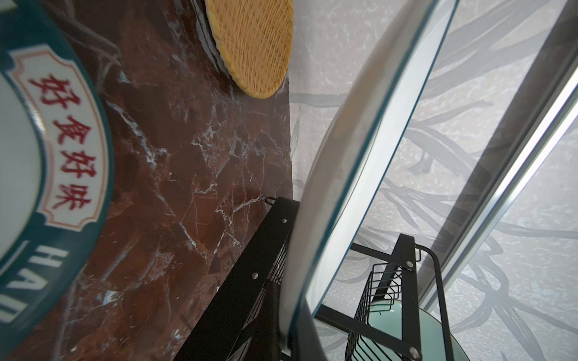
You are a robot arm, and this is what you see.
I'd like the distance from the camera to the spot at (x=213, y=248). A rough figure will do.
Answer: It's roughly 27 cm from the lens.
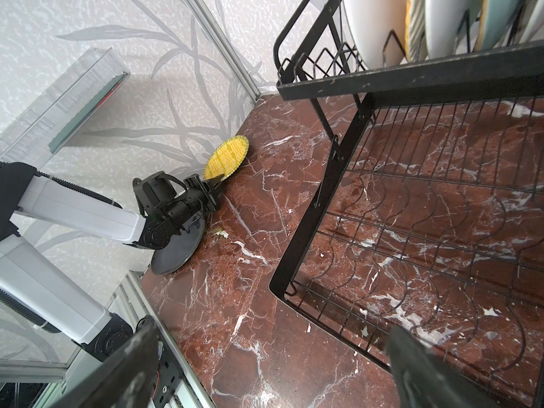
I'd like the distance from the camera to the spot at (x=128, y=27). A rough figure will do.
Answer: It's roughly 60 cm from the lens.
